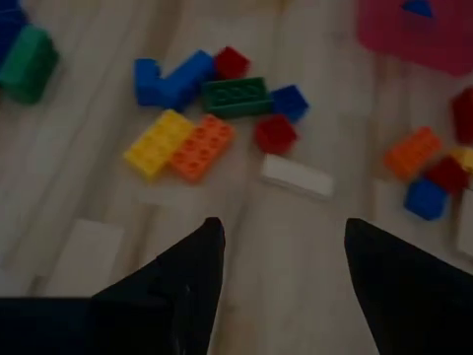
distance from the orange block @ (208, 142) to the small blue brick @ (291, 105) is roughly 9.6 centimeters
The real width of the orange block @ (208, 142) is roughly 3.1 centimeters.
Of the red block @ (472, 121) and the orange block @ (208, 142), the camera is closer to the orange block.
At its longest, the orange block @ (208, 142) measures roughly 6.5 centimeters.
